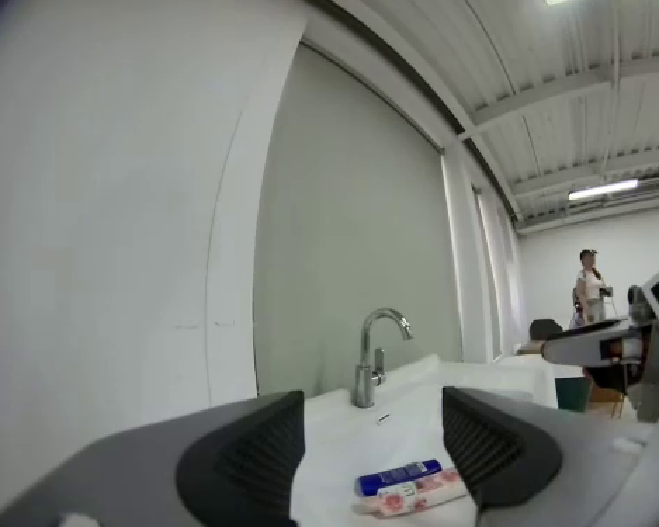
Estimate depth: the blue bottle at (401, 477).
~0.286 m.
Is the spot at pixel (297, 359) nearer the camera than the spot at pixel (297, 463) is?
No.
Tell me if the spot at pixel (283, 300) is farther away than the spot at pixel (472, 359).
No.
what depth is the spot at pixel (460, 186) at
~1.513 m.
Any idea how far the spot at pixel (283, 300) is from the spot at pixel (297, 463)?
~0.568 m.
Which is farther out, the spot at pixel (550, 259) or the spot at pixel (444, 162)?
The spot at pixel (550, 259).
